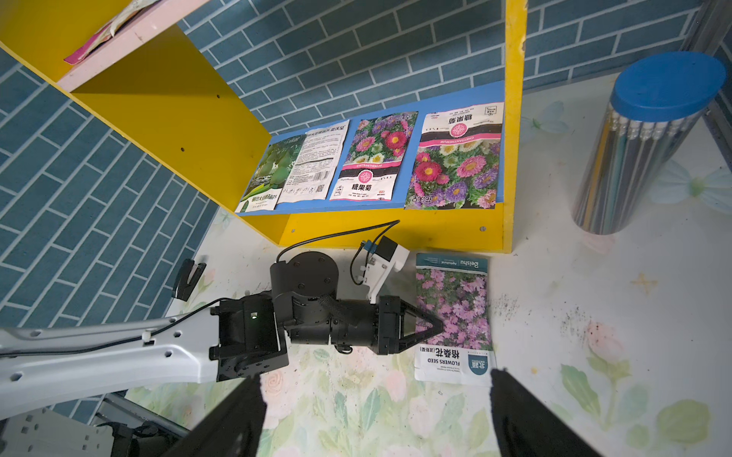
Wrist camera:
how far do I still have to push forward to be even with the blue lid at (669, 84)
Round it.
Roughly 19 centimetres.

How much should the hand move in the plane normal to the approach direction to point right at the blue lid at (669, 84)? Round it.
Right: 25 centimetres, then up: 10 centimetres.

